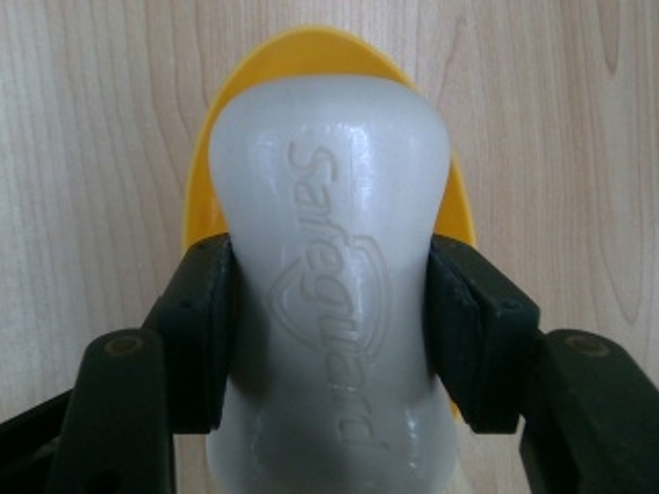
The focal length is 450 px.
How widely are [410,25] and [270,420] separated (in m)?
0.15

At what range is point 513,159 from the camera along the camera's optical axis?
0.587 ft

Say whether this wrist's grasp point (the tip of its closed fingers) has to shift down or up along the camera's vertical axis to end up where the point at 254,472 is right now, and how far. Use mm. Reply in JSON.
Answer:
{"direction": "down", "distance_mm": 36}

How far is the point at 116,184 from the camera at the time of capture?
161 mm

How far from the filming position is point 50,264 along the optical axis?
0.16 metres

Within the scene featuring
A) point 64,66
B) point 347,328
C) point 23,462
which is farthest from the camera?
point 64,66

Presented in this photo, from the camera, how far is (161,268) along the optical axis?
0.537 ft

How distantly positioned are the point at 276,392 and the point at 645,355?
17.3 cm

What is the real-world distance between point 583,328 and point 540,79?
99 mm

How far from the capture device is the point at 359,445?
8.2 centimetres

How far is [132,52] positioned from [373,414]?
0.498 feet

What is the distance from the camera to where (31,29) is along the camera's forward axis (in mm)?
155

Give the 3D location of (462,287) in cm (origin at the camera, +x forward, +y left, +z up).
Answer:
(8.0, -2.3, -0.7)

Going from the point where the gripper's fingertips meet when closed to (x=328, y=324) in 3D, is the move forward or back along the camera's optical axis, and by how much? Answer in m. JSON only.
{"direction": "back", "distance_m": 0.031}

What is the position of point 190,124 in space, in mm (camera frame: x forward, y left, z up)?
(163, 52, 46)

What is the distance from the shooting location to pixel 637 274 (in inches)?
7.36

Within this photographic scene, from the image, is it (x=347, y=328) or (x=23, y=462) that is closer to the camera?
(x=23, y=462)

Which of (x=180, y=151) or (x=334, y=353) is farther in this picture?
(x=180, y=151)

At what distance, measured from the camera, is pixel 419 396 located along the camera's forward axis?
0.284 ft

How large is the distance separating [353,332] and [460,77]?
131 mm

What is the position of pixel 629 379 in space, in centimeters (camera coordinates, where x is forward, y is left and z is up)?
(6.4, -4.0, -1.8)

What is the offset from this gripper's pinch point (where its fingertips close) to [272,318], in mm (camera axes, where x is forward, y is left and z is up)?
(-30, 10, -7)

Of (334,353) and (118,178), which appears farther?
(118,178)

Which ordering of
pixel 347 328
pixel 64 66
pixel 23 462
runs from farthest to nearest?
pixel 64 66
pixel 347 328
pixel 23 462

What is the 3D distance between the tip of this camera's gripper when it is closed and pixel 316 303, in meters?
0.03

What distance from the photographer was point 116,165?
160 mm
